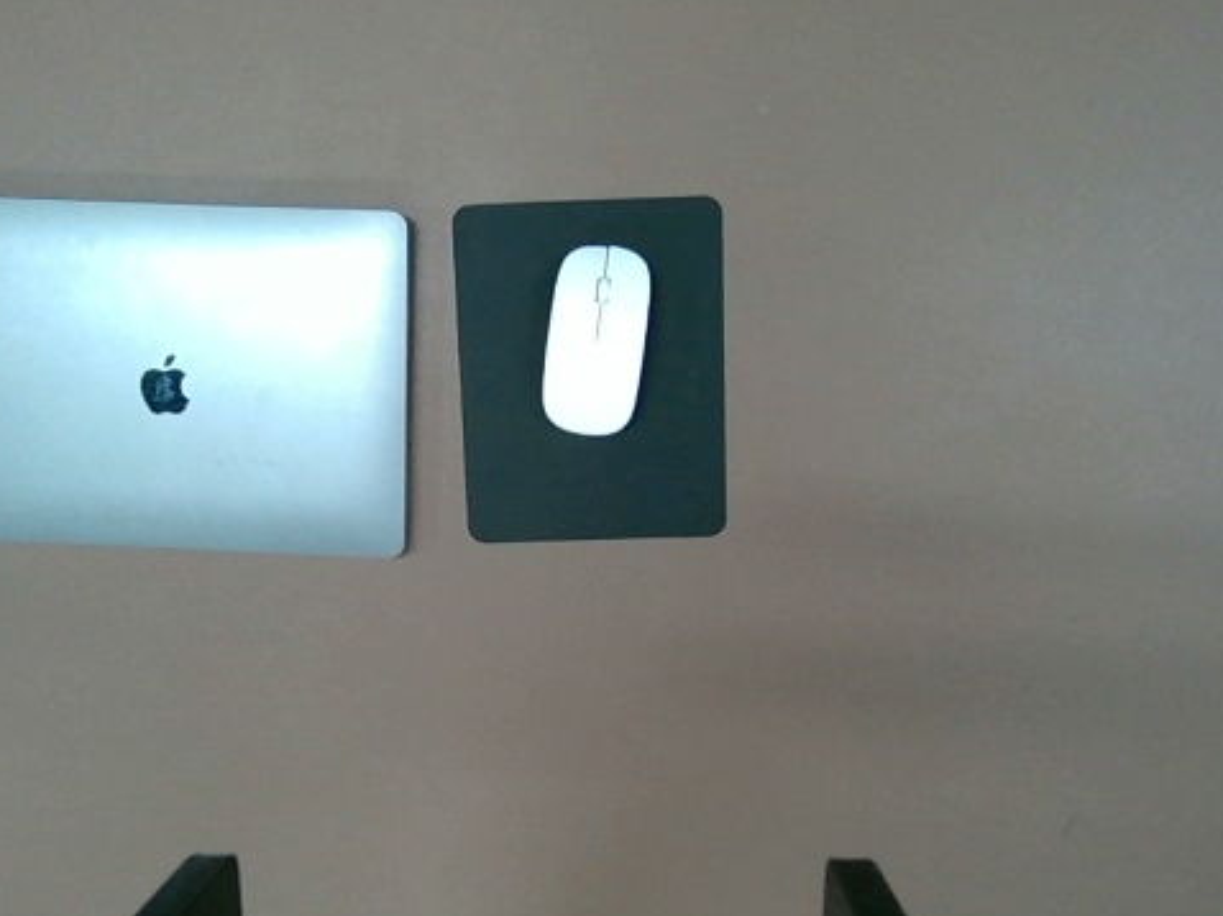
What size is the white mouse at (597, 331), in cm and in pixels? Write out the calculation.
True span ≈ 11.1 cm
Edge pixels: (584, 433), (608, 248)
Apparent span = √((608 − 584)² + (433 − 248)²) = 187 px
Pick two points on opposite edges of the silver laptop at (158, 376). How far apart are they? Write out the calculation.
True span ≈ 21.0 cm
Edge pixels: (153, 546), (165, 206)
Apparent span = √((165 − 153)² + (546 − 206)²) = 340 px
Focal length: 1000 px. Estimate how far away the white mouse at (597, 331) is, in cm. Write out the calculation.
Distance from the camera = focal length × true span ÷ apparent span = 1000 × 11.1 ÷ 187 = 59.4 cm
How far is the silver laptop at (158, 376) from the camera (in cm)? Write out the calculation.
Distance from the camera = focal length × true span ÷ apparent span = 1000 × 21.0 ÷ 340 = 61.8 cm
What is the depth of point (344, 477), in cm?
62.2
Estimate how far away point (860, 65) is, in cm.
58.4
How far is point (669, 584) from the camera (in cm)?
63.9
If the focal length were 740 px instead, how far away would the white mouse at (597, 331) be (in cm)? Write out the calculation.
Distance from the camera = focal length × true span ÷ apparent span = 740 × 11.1 ÷ 187 = 43.9 cm
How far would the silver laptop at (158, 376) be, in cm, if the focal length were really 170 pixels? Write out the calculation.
Distance from the camera = focal length × true span ÷ apparent span = 170 × 21.0 ÷ 340 = 10.5 cm
